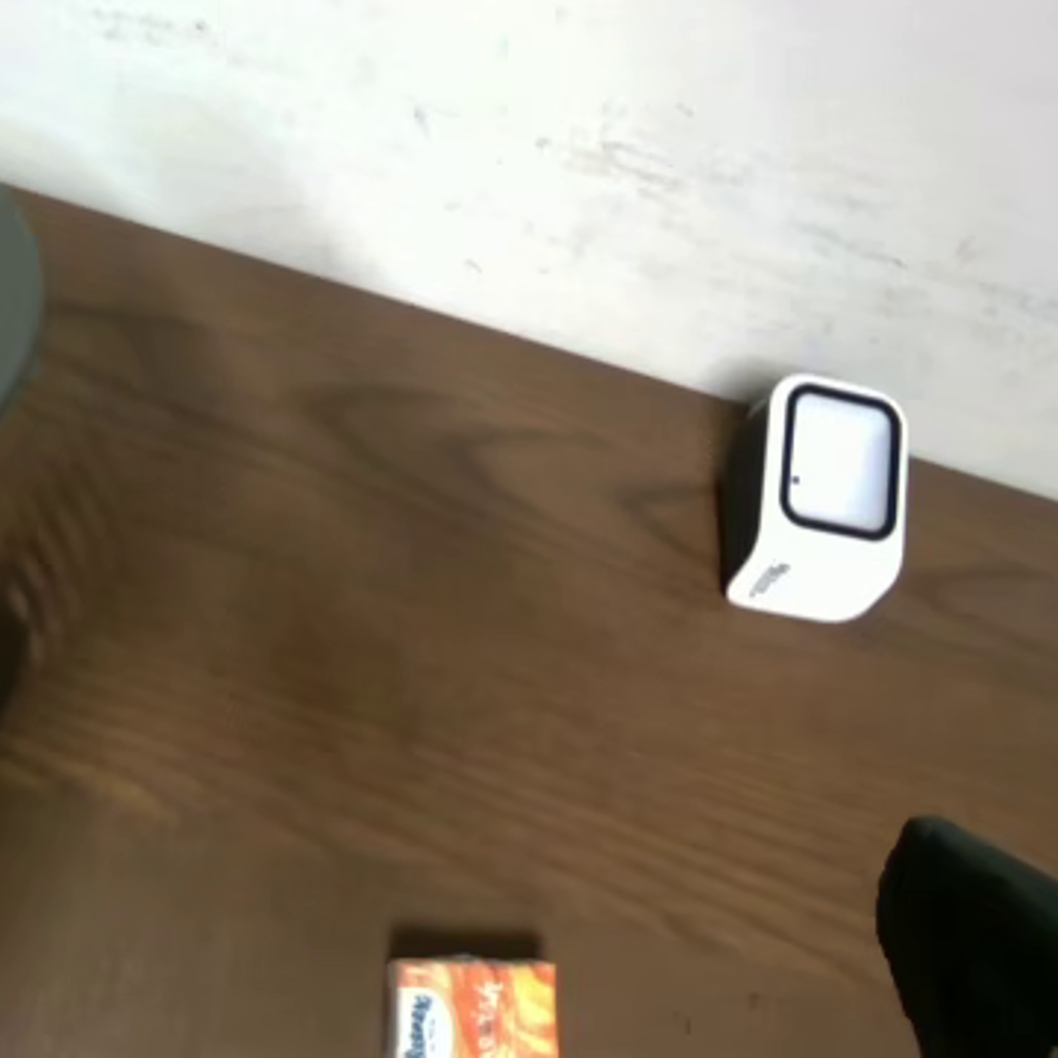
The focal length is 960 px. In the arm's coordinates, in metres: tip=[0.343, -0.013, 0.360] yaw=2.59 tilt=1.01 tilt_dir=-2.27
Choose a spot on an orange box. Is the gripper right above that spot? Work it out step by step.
Orange box: pixel (477, 1009)
Spot straight below the gripper: (213, 1040)
Gap right in the image ≈ 0.108 m
Gap up in the image ≈ 0.012 m
Image right, in the arm's axes = (cos(yaw), sin(yaw)) = (cos(2.59), sin(2.59)) = (-0.852, 0.524)
Image up, in the arm's axes = (-sin(yaw), cos(yaw)) = (-0.524, -0.852)
Move = gap right × image right + gap up × image up = 0.108 × (-0.852, 0.524) + 0.012 × (-0.524, -0.852) = (-0.098, 0.046) m
New position = tip + move = (0.343, -0.013) + (-0.098, 0.046) = (0.245, 0.033) m
Distance to move = √((-0.098)² + 0.046²) = 0.108 m
Lined up (within 0.02 m)? 0.108 ≥ 0.02, so no
